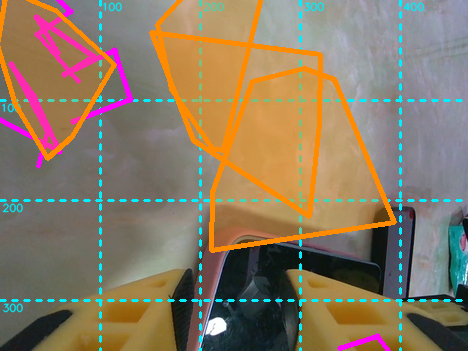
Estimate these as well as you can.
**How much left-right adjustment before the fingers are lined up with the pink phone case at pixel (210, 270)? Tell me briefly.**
Probably 0.4 inches to the left.

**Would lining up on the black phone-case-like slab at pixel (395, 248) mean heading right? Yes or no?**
Yes

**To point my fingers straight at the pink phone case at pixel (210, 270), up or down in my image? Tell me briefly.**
Down, in the image.

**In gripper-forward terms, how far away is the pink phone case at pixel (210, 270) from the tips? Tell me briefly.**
0.5 inches in the pointing direction.

